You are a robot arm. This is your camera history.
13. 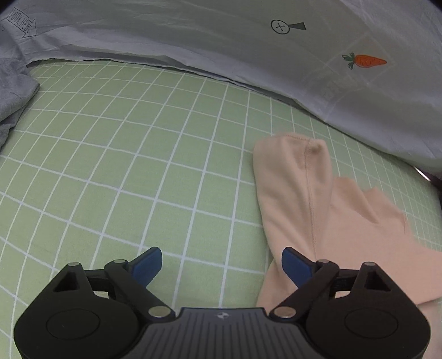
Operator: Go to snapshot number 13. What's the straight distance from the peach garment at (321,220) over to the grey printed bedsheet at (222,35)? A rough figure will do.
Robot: It comes to 30cm.
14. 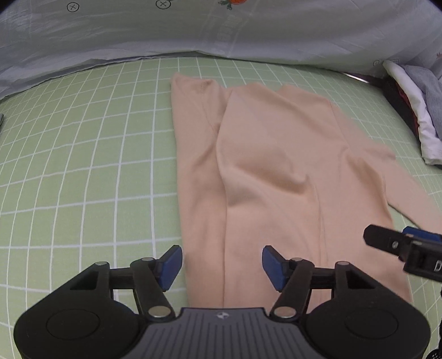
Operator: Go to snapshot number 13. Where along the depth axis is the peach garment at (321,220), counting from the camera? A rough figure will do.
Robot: Roughly 19cm from the viewpoint.
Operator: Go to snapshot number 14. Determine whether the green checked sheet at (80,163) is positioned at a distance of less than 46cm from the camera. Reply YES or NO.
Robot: YES
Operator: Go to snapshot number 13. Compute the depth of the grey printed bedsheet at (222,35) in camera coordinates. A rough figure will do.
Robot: It's about 28cm away.
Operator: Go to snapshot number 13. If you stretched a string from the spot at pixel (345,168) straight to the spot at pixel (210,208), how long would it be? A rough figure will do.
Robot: Just about 23cm.
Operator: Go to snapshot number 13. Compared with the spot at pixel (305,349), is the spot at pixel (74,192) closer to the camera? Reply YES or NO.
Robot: NO
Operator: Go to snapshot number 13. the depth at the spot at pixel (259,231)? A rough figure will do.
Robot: Around 20cm.
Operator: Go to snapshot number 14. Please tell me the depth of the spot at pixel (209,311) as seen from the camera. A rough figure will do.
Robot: The camera is 6cm from the spot at pixel (209,311).
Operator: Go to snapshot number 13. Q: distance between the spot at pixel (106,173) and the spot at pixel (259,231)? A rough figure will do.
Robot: approx 17cm
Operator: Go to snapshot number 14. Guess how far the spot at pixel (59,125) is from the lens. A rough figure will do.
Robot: I'd estimate 25cm.
